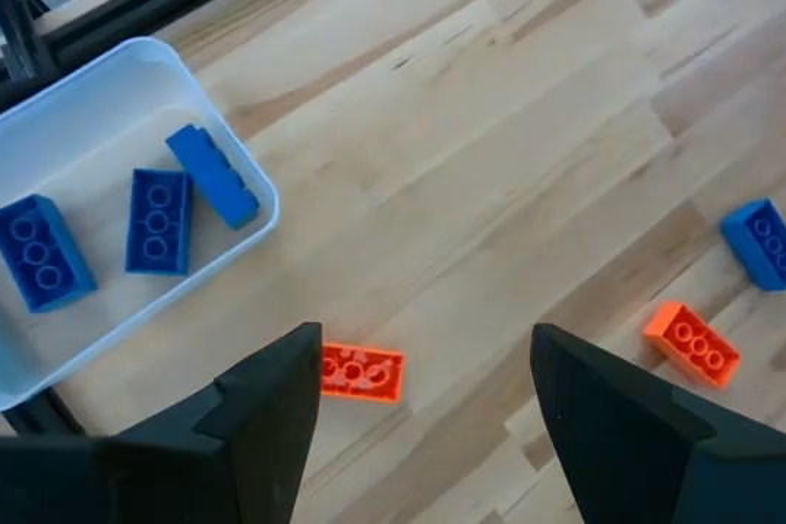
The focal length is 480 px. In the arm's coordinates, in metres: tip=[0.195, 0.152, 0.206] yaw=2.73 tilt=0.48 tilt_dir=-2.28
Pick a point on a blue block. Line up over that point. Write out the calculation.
Blue block: at (27, 226)
Spot straight below the gripper: (360, 326)
Offset right in the picture ≈ -0.201 m
Offset up in the picture ≈ 0.061 m
Picture right, in the arm's axes = (cos(yaw), sin(yaw)) = (cos(2.73), sin(2.73)) = (-0.916, 0.400)
Picture up, in the arm's axes = (-sin(yaw), cos(yaw)) = (-0.400, -0.916)
Move = offset right · picture right + offset up · picture up = -0.201 · (-0.916, 0.400) + 0.061 · (-0.400, -0.916) = (0.160, -0.136) m
Goal = tip + move = (0.195, 0.152) + (0.160, -0.136) = (0.355, 0.016) m
Distance to move = √(0.160² + (-0.136)²) = 0.210 m
Lined up before the move (within 0.02 m)? 0.210 ≥ 0.02, so no
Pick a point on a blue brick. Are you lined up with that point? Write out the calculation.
Blue brick: at (160, 204)
Spot straight below the gripper: (360, 326)
Offset right in the picture ≈ -0.126 m
Offset up in the picture ≈ 0.076 m
Picture right, in the arm's axes = (cos(yaw), sin(yaw)) = (cos(2.73), sin(2.73)) = (-0.916, 0.400)
Picture up, in the arm's axes = (-sin(yaw), cos(yaw)) = (-0.400, -0.916)
Move = offset right · picture right + offset up · picture up = -0.126 · (-0.916, 0.400) + 0.076 · (-0.400, -0.916) = (0.085, -0.120) m
Goal = tip + move = (0.195, 0.152) + (0.085, -0.120) = (0.280, 0.032) m
Distance to move = √(0.085² + (-0.120)²) = 0.147 m
Lined up (within 0.02 m)? 0.147 ≥ 0.02, so no
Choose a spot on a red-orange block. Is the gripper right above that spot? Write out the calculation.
Red-orange block: at (676, 332)
Spot straight below the gripper: (360, 326)
Offset right in the picture ≈ 0.227 m
Offset up in the picture ≈ -0.006 m
Picture right, in the arm's axes = (cos(yaw), sin(yaw)) = (cos(2.73), sin(2.73)) = (-0.916, 0.400)
Picture up, in the arm's axes = (-sin(yaw), cos(yaw)) = (-0.400, -0.916)
Move = offset right · picture right + offset up · picture up = 0.227 · (-0.916, 0.400) + (-0.006) · (-0.400, -0.916) = (-0.206, 0.096) m
Goal = tip + move = (0.195, 0.152) + (-0.206, 0.096) = (-0.011, 0.248) m
Distance to move = √((-0.206)² + 0.096²) = 0.227 m
Lined up (within 0.02 m)? 0.227 ≥ 0.02, so no
